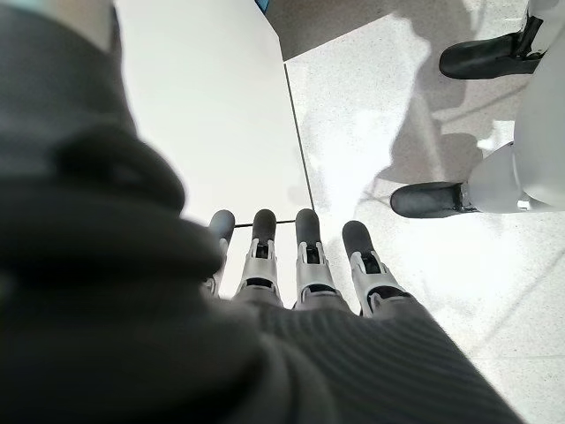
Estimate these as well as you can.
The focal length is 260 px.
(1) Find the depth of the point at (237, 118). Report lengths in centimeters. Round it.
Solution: 36 centimeters
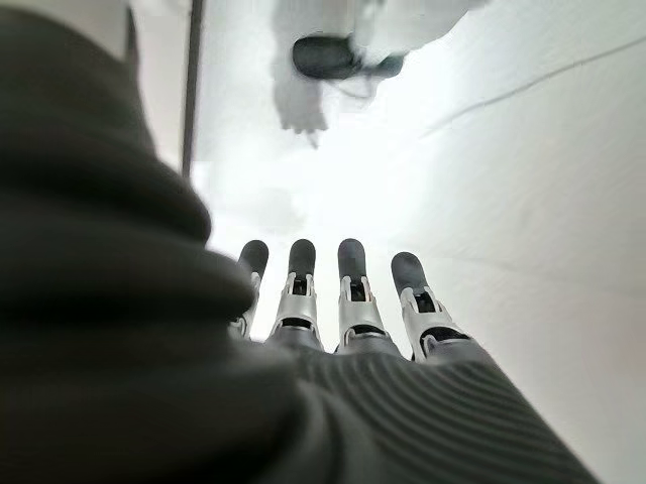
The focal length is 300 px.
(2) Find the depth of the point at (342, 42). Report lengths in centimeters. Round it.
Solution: 46 centimeters
